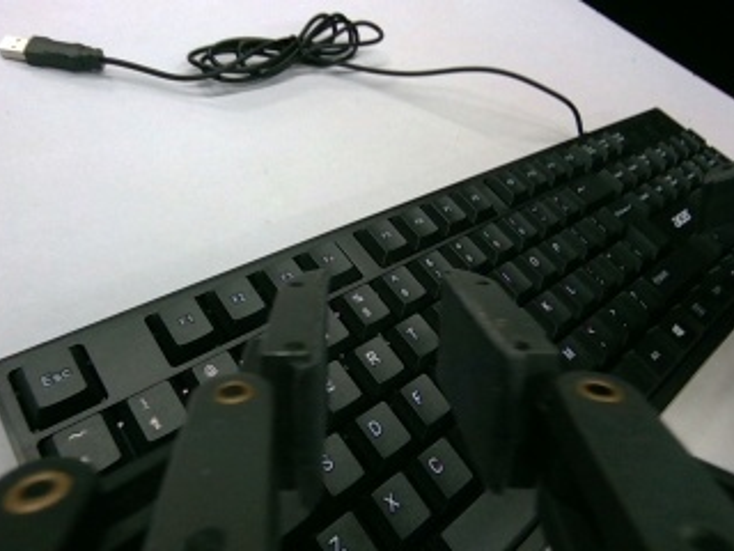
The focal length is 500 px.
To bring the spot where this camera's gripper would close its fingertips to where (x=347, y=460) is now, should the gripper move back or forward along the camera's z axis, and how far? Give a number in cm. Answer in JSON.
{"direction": "forward", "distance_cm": 2.6}

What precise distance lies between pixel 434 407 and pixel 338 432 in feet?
0.105

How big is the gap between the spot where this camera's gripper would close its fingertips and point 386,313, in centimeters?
6.1

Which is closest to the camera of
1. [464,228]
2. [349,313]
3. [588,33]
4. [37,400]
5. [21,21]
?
[37,400]

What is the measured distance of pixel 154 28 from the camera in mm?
288

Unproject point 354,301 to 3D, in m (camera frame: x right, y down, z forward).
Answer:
(-0.005, 0.009, 0.174)

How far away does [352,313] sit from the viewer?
0.172 metres

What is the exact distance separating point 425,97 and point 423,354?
212mm

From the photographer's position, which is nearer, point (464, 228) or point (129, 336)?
point (129, 336)

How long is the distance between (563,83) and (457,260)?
0.270 metres

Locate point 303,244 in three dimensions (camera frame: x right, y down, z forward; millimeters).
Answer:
(-24, -12, 185)

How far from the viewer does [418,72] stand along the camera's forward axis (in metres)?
0.321

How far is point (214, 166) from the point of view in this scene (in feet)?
0.752

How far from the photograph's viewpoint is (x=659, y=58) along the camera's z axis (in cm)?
50.7

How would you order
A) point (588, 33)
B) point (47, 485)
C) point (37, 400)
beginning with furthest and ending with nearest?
point (588, 33) > point (37, 400) > point (47, 485)

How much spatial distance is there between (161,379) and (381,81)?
0.249 metres

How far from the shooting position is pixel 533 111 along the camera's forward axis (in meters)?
0.354

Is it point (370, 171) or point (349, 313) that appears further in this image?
point (370, 171)

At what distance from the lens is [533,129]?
0.337m

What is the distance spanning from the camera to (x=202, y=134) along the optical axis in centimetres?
24.1

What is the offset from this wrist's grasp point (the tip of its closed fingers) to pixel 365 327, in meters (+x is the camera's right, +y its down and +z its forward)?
(-0.005, 0.010, 0.056)

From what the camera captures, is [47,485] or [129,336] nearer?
[47,485]

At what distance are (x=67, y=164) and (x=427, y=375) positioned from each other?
0.563ft

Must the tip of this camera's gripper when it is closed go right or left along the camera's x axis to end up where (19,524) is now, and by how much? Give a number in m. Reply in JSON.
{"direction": "left", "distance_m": 0.040}

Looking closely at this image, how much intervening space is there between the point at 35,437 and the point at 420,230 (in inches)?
5.82

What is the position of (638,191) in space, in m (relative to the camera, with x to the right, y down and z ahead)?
(0.151, -0.047, 0.283)

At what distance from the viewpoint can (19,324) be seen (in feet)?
0.512
